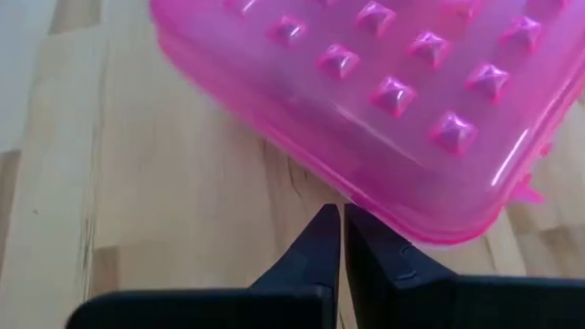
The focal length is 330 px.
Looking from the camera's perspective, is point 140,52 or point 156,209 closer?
point 156,209

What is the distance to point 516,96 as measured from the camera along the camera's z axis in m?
0.085

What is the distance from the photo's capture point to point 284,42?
0.102 meters

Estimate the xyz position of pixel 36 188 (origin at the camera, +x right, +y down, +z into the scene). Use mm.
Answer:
(-127, 12, 170)

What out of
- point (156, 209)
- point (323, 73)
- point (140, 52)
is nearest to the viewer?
point (323, 73)

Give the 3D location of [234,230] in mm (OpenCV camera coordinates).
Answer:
(-25, 28, 147)

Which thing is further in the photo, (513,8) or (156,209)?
(156,209)

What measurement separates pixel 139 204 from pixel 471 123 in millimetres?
142

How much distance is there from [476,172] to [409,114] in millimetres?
23

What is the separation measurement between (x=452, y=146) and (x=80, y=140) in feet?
0.575

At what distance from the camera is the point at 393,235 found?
0.078 metres

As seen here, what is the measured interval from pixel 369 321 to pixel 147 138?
13.9cm

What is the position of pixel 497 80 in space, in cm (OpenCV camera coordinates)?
(5.4, -2.2, 8.5)

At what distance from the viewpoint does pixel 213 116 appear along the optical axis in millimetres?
166

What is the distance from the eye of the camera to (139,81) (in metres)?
0.180

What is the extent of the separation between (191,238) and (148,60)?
0.101 metres

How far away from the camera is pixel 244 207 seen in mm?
149

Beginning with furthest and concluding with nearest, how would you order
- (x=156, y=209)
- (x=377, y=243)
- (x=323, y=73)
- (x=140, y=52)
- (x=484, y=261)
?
1. (x=140, y=52)
2. (x=156, y=209)
3. (x=484, y=261)
4. (x=323, y=73)
5. (x=377, y=243)

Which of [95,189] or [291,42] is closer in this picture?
[291,42]

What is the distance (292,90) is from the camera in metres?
0.098

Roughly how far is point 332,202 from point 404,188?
0.058m

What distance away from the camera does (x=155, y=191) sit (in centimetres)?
15.9

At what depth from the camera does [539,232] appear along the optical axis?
0.126 metres
